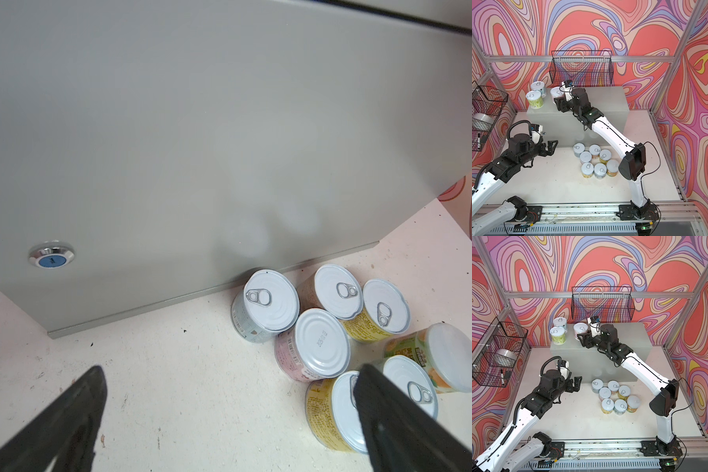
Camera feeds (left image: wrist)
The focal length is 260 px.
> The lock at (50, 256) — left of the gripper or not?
yes
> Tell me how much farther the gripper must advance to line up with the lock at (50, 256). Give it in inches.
about 3.7 inches
